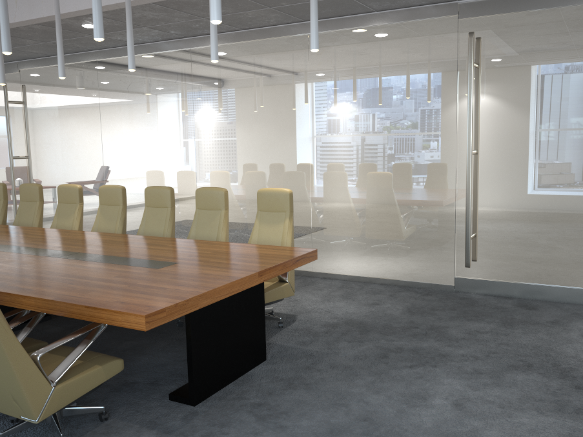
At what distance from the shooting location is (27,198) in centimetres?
819

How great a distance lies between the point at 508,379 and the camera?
4.53 metres

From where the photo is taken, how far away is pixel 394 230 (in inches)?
293

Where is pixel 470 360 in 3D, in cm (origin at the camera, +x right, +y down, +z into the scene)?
(155, 122, 493)

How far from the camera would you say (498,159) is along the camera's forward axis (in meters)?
6.74

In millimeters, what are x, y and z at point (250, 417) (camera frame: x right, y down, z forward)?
(-283, 1388, 3994)

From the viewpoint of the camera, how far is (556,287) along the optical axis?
259 inches

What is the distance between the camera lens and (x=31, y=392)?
3.38m

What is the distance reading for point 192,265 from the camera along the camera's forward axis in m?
4.79

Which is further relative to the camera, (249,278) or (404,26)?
(404,26)

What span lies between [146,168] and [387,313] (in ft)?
16.3

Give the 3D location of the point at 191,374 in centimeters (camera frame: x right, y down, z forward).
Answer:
(-73, 113, 416)

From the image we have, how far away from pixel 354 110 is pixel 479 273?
103 inches

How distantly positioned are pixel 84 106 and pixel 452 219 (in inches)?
257

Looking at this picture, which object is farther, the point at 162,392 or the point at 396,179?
the point at 396,179

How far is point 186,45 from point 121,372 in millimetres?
5460

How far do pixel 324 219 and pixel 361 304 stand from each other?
5.36 feet

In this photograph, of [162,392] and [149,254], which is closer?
[162,392]

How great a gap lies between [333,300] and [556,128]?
321 centimetres

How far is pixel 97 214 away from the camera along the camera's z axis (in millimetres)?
7487

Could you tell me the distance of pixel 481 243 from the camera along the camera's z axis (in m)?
6.96

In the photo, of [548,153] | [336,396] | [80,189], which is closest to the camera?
[336,396]

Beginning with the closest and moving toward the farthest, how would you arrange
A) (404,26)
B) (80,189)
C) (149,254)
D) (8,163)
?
1. (149,254)
2. (404,26)
3. (80,189)
4. (8,163)
